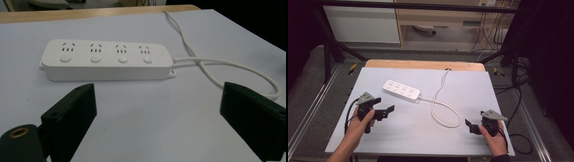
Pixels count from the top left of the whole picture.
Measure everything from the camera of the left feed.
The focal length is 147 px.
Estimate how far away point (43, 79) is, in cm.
21.9
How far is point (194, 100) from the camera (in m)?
0.248
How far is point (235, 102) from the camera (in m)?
0.083
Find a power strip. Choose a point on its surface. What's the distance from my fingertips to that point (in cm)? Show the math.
Where the fingertips would meet: pixel (155, 90), depth: about 11.4 cm
Power strip: pixel (109, 64), depth: about 22.2 cm
Forward = object depth - fingertip depth = 22.2 - 11.4 = 10.8 cm
Right of the fingertips: about -6.1 cm
Down from the fingertips: about -3.3 cm
Straight-line distance = sqrt(forward^2 + right^2 + down^2) = sqrt(10.8^2 + (-6.1)^2 + (-3.3)^2) = 12.8 cm
